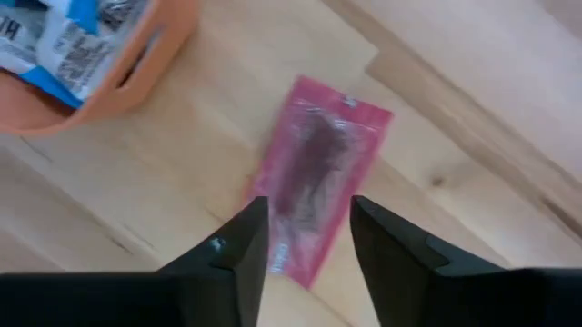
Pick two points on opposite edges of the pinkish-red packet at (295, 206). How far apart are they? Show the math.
Actual size ≈ 11.0 cm
Opposite edges: (268, 268), (345, 94)
Size in pixels = √((345 - 268)² + (268 - 94)²) = 190 px
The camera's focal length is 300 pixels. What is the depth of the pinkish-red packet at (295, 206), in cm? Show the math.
Depth = focal length · actual size / size in pixels = 300 · 11.0 / 190 = 17.4 cm
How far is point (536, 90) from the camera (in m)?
0.16
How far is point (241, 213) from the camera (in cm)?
8.7
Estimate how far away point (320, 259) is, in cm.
17.3
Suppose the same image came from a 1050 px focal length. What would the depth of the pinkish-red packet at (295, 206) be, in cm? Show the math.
Depth = focal length · actual size / size in pixels = 1050 · 11.0 / 190 = 60.8 cm
